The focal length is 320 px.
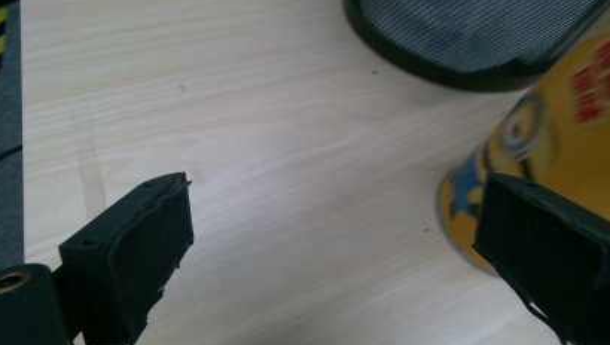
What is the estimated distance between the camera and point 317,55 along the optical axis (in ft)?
0.812

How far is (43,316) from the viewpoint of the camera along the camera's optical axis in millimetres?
53

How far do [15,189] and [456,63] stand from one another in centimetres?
27.9

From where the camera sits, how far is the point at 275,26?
0.261 metres

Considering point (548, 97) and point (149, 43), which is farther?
point (149, 43)

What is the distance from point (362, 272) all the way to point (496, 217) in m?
0.092

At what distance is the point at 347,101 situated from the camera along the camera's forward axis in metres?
0.226

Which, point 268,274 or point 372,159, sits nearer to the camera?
point 268,274

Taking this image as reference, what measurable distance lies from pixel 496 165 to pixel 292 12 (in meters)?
0.209

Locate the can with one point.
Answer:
(563, 110)

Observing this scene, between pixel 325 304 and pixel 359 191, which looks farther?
pixel 359 191

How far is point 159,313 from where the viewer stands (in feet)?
0.493

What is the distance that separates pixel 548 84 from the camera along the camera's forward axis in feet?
0.397

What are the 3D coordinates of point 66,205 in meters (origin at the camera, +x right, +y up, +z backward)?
(-0.128, -0.018, -0.172)

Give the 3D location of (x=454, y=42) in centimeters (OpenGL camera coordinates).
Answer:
(9.8, 8.5, -20.9)

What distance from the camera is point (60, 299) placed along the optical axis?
0.201 ft

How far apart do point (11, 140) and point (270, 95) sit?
15.6cm

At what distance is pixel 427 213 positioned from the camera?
187 millimetres
